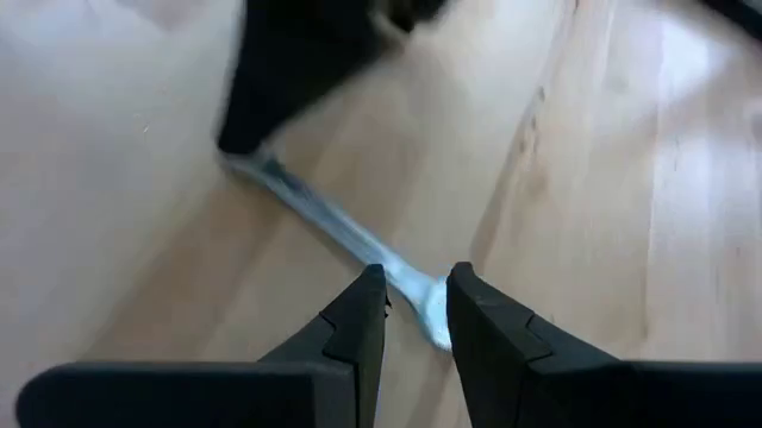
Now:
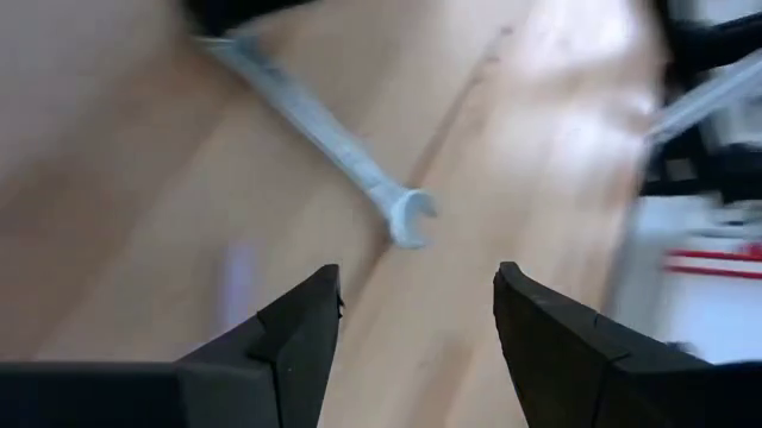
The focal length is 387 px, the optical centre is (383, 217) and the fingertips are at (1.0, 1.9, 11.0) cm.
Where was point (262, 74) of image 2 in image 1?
[289, 190]
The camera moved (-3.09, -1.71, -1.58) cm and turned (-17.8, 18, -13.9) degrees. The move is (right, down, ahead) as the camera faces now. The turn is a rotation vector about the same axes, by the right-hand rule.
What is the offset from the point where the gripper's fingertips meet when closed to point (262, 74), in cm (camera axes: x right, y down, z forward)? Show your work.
Match in image 1: (289, 190)
Lens distortion: small
Without the rotation = (289, 190) rotated by (17.8, -18, 13.9) degrees = (157, 3)
Shift in x = 157 - 262 = -105 px
Pixels from centre = 157 - 383 = -226 px
Depth = (focal length * move right - pixels from centre * move ahead) / shift = (387 * (-3.09) - (-226) * (-1.58)) / (-105) = (-1195.83 - 357.08) / (-105) = -1552.91 / (-105) = 14.8 cm
Right of the camera = (x - centre x) * depth / focal length = (262 - 383) * 14.8 / 387 = -4.6 cm
Down from the camera = (y - centre y) * depth / focal length = (74 - 217) * 14.8 / 387 = -5.5 cm
Offset = (right, down, depth) - fingertips = (-4.6, -5.5, 14.8) - (1.0, 1.9, 11.0) = (-5.6, -7.4, 3.8) cm
Between the fingers? no
